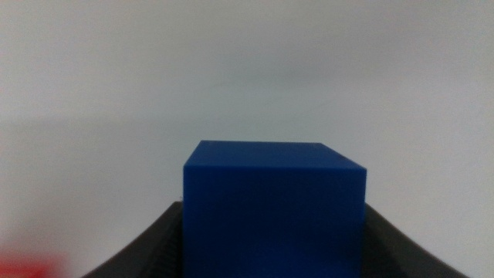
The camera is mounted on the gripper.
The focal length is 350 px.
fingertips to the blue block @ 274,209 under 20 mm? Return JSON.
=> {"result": true}
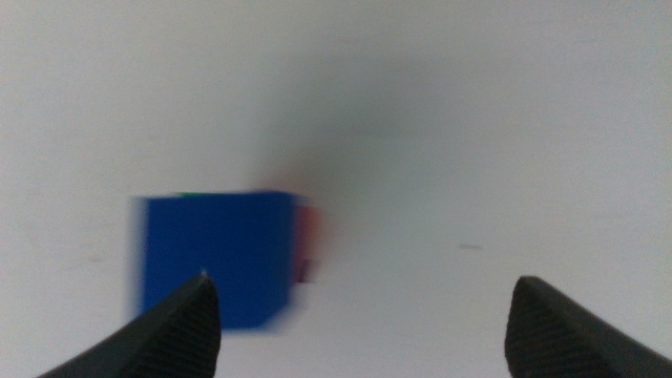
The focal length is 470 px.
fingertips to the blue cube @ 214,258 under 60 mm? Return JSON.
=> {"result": false}
